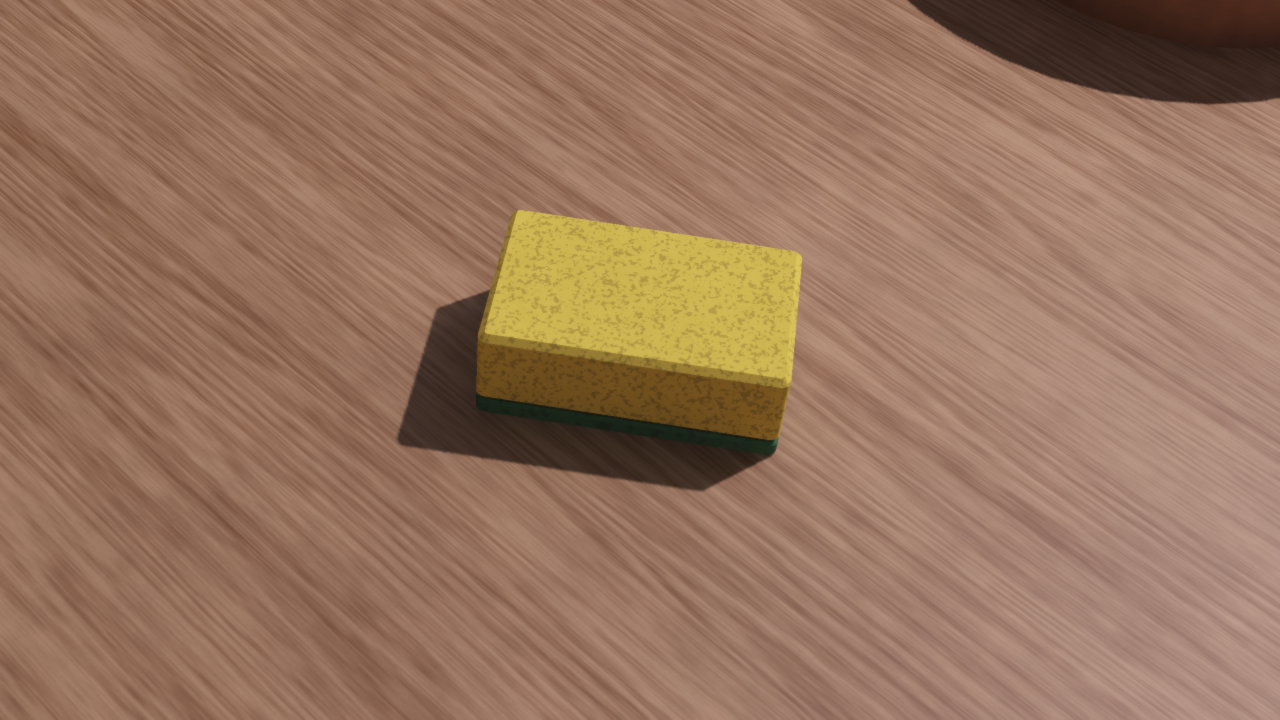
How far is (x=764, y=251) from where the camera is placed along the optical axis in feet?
1.83

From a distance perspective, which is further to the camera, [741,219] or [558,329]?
[741,219]

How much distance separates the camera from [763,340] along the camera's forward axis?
1.732ft

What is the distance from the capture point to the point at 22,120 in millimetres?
621

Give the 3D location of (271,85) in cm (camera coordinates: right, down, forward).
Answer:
(-13.8, -10.3, 64.8)

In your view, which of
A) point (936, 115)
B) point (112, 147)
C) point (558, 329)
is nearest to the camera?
point (558, 329)

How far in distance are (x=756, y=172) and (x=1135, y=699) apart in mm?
243

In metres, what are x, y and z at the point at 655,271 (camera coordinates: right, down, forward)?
(0.005, -0.028, 0.545)

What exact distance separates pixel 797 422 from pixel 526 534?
0.324ft

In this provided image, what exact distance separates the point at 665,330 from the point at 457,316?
0.08 meters

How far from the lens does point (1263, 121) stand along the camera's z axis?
688 mm

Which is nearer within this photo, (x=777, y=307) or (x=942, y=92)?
(x=777, y=307)

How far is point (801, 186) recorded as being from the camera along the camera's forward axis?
0.63 metres

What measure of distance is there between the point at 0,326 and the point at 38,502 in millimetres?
76

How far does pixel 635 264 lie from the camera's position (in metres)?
0.55

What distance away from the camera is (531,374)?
52.7 cm

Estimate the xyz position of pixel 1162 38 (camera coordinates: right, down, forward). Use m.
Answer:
(0.219, -0.135, 0.722)

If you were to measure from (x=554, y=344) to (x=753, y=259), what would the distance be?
0.08 metres

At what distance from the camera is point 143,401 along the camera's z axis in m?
0.53

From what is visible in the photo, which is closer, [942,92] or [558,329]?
[558,329]

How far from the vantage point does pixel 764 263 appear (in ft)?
1.81

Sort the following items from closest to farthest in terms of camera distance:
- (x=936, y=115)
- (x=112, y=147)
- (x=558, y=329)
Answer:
(x=558, y=329) < (x=112, y=147) < (x=936, y=115)

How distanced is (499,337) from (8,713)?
17.2 centimetres
